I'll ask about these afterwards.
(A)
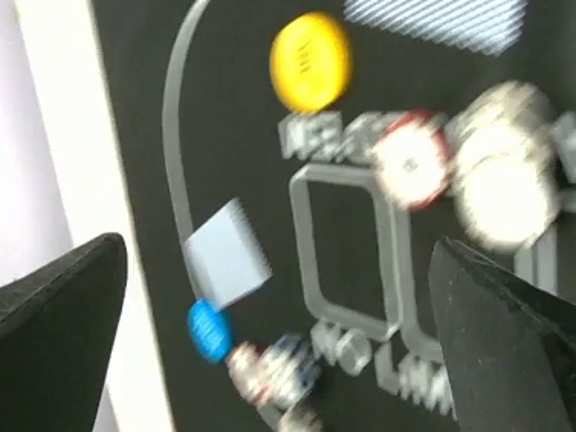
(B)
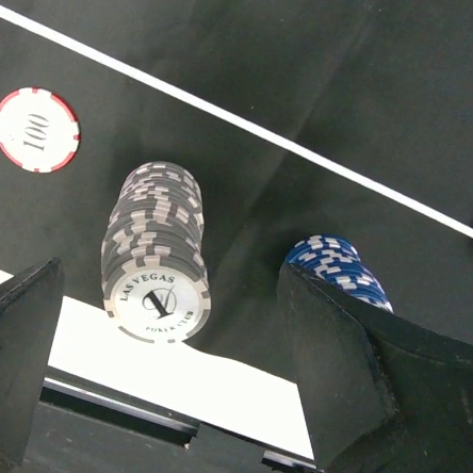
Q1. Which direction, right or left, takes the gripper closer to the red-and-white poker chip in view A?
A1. right

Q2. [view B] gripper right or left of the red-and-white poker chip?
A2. right

